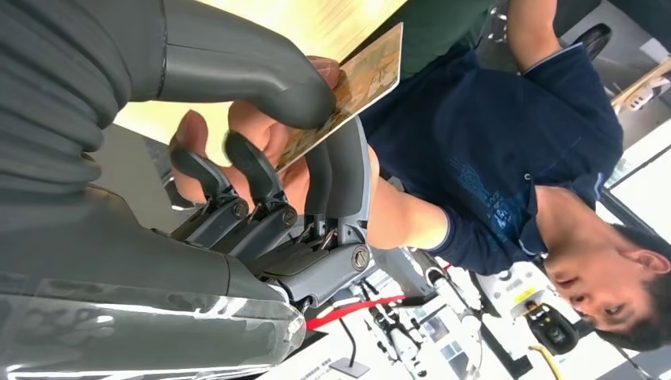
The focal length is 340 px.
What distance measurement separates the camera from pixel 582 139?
556mm
